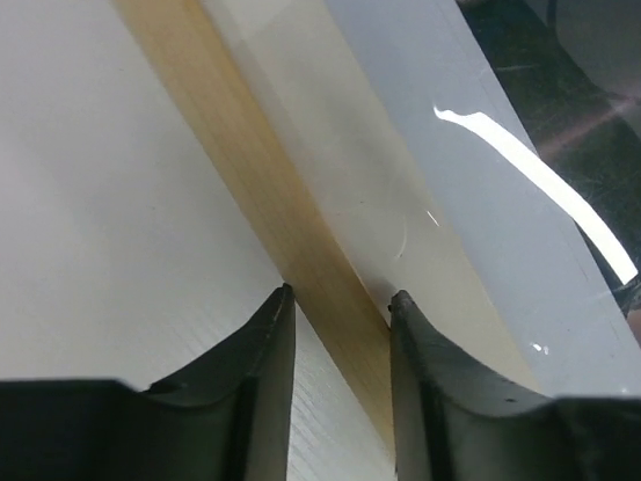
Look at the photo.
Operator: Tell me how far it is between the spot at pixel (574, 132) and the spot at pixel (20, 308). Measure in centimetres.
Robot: 19.5 centimetres
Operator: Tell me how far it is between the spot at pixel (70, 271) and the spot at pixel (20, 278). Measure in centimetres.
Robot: 1.9 centimetres
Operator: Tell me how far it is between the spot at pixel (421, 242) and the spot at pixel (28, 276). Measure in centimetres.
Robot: 13.5 centimetres
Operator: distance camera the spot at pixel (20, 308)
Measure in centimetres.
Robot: Around 16.2 centimetres.
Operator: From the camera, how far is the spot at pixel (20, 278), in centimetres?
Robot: 16.0 centimetres from the camera.
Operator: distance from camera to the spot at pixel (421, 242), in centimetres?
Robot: 14.5 centimetres.
